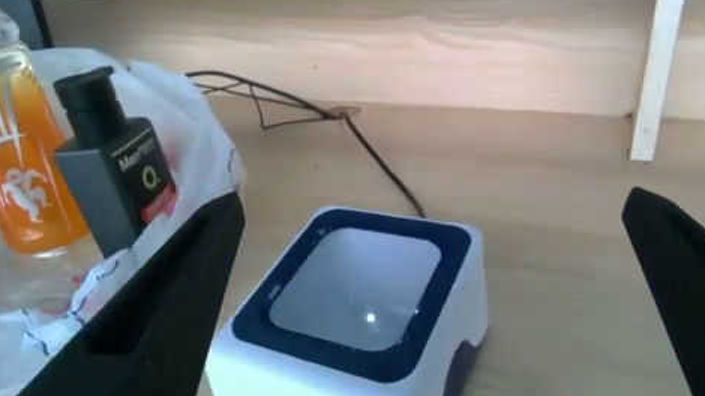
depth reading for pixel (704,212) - 33.3cm
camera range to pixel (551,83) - 50.9cm
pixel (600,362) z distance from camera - 24.1cm
